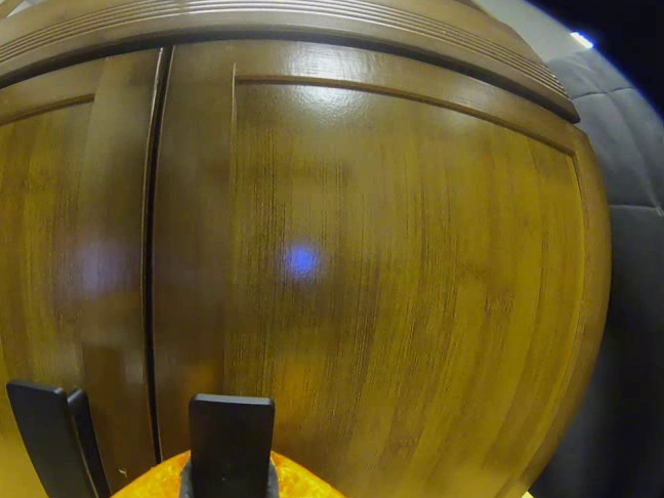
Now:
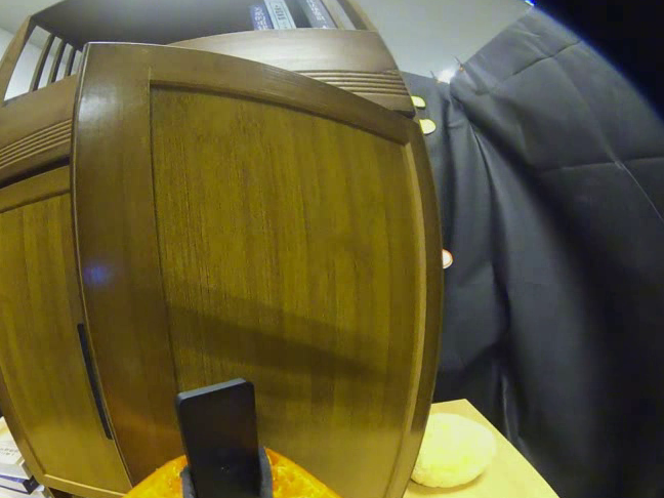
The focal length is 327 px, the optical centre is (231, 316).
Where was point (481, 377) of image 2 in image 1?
hidden
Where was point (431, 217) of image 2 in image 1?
moved
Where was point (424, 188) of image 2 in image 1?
moved
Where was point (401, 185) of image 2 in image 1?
moved
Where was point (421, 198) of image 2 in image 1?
moved
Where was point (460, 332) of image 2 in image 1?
hidden
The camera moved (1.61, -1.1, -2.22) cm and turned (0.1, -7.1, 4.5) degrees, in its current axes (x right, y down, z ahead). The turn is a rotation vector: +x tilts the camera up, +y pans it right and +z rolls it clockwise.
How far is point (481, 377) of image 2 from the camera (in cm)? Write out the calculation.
Match in image 1: hidden, so can't triangulate
Depth ≈ 68.6 cm
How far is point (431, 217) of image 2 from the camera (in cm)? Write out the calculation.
Match in image 1: it moved, so can't triangulate
Depth ≈ 16.5 cm
